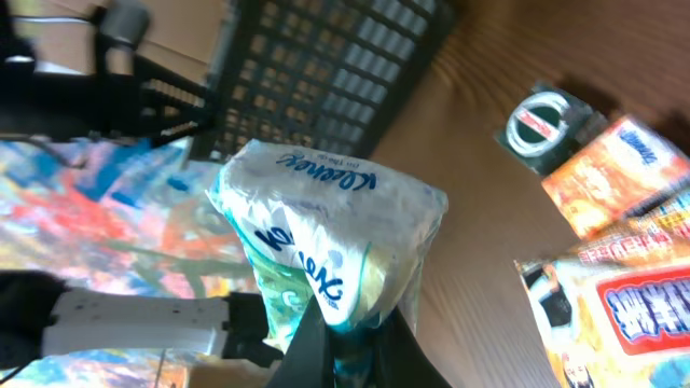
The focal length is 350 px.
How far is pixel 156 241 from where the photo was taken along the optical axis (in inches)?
43.01

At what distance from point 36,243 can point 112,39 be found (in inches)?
40.00

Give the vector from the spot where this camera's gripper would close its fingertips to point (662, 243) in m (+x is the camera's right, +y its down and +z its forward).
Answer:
(0.180, -0.007, 0.099)

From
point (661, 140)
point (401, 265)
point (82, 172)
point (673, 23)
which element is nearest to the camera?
point (401, 265)

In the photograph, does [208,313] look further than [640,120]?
Yes

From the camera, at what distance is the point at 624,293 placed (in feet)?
0.637

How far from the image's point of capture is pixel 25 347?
0.370m

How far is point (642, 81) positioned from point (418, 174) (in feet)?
0.813

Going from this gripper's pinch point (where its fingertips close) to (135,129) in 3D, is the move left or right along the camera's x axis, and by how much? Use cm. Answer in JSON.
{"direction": "left", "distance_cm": 18.6}

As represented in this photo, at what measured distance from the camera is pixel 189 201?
1.027 m

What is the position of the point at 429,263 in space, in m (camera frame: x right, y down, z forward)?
(0.102, 0.082, 0.405)

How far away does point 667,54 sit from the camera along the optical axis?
24.8 cm

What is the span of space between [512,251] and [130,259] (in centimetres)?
116.1

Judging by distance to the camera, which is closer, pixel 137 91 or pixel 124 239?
pixel 137 91

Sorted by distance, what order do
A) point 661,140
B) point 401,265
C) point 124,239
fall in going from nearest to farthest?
point 401,265 → point 661,140 → point 124,239

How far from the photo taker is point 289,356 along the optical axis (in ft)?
0.209

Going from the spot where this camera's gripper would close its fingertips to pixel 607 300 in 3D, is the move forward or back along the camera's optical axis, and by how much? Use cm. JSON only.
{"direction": "forward", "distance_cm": 10.4}

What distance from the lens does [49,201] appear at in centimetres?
94.1

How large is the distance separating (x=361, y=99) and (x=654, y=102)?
335mm

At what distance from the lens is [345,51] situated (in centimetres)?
45.6

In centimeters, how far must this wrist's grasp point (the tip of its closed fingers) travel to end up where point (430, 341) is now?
31.9

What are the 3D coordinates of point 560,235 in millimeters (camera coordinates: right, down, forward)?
(177, 35, 282)

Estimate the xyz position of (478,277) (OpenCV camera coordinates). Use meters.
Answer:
(0.133, 0.083, 0.341)

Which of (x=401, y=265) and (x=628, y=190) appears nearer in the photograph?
(x=401, y=265)

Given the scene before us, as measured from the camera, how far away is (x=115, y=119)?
0.307m

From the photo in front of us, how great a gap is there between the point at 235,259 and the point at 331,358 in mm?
1206

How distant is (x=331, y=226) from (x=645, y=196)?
0.236m
